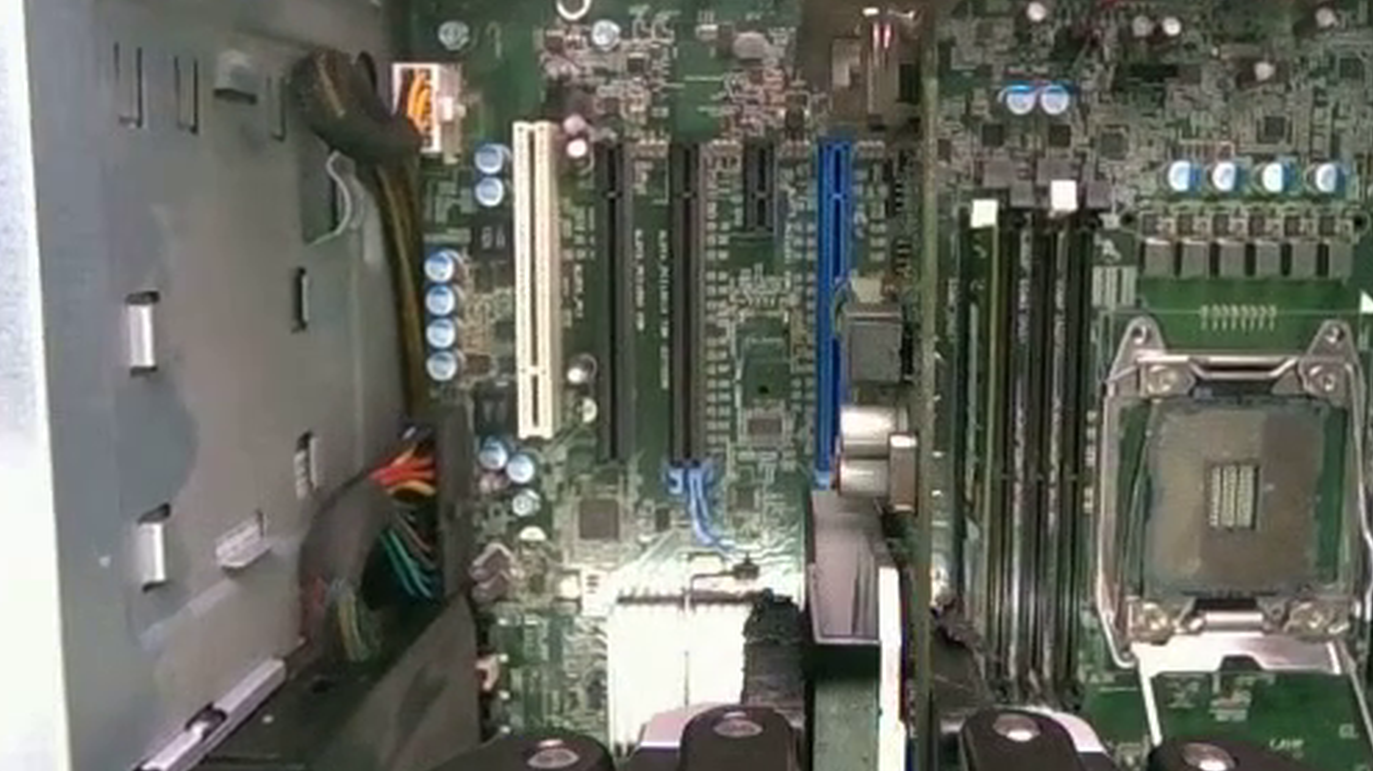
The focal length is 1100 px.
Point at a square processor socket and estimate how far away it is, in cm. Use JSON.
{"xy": [1235, 470], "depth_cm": 31.2}
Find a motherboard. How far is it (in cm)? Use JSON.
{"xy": [1174, 256], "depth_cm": 30.6}
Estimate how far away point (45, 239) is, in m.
0.163
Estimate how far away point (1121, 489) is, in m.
0.313
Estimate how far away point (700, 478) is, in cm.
30.5
